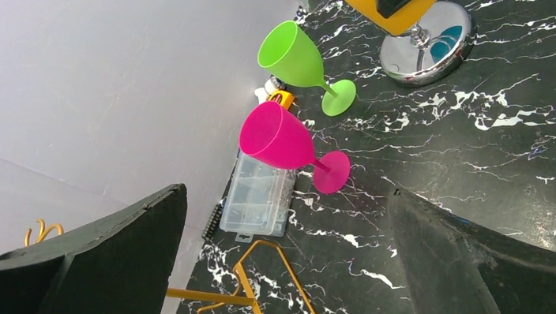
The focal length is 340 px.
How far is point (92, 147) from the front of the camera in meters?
0.599

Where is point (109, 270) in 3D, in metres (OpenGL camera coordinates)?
(-0.043, -0.029, -0.089)

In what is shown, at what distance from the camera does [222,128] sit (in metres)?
0.757

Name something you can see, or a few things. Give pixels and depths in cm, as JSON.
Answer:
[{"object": "silver rack", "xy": [409, 65], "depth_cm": 51.2}]

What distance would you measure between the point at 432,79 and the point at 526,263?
483mm

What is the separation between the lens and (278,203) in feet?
1.902

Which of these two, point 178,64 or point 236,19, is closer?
point 178,64

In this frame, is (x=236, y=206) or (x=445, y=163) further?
(x=236, y=206)

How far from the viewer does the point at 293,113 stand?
27.57 inches

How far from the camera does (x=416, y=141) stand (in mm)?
476

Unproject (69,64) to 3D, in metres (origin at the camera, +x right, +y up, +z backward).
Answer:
(-0.343, 0.154, -0.571)

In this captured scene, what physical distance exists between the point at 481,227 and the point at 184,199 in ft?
0.380

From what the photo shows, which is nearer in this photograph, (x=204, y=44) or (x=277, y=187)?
(x=277, y=187)

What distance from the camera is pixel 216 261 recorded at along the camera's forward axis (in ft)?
2.250

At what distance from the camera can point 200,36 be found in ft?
2.337

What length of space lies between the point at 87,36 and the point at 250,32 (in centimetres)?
34.1

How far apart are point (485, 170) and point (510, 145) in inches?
1.58

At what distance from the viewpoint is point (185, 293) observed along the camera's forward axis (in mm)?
433
